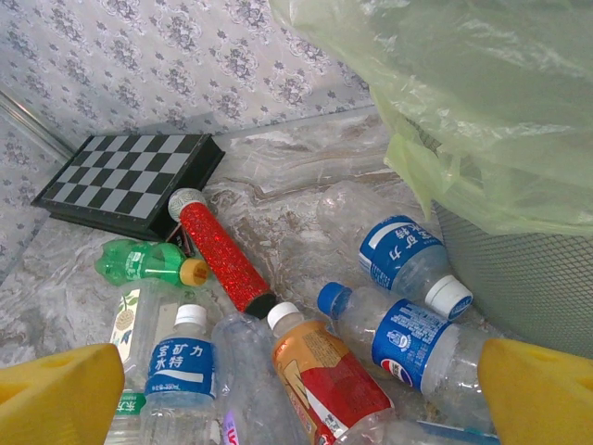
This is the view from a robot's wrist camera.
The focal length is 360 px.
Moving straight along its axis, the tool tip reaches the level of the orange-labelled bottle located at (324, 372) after 12.1 cm.
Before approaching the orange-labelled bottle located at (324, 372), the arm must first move 1.9 cm to the right and 13.8 cm down.
